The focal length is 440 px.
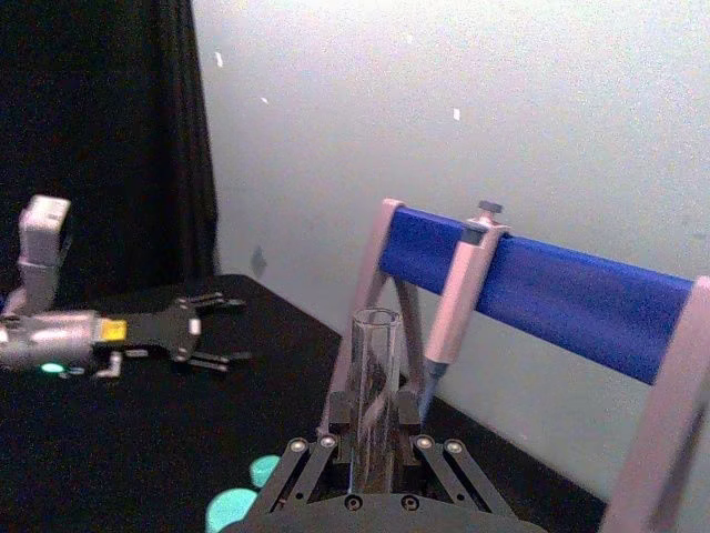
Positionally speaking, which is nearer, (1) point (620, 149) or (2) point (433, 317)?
(1) point (620, 149)

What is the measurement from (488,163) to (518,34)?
12.7 centimetres

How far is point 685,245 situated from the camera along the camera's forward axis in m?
0.353

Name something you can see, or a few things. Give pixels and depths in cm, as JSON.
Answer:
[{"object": "test tube", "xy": [374, 376], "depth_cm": 13.9}]

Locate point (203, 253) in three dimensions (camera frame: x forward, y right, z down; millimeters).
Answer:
(1088, -371, -33)

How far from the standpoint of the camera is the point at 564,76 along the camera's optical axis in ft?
1.321

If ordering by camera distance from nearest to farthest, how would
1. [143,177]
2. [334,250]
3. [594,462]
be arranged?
[594,462], [334,250], [143,177]

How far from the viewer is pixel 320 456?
5.03 inches

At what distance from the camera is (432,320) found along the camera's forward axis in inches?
22.98

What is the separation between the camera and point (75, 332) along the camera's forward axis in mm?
414

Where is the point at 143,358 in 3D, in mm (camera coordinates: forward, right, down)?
(446, -214, 94)

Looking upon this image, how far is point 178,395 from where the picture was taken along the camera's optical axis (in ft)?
1.872

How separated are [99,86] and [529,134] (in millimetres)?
846

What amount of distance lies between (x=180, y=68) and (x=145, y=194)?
0.289 metres

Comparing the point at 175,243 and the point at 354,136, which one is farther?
the point at 175,243

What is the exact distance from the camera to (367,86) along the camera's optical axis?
59.8 centimetres

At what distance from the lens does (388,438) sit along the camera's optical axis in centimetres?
14.2

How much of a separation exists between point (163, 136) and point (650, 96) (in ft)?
3.049
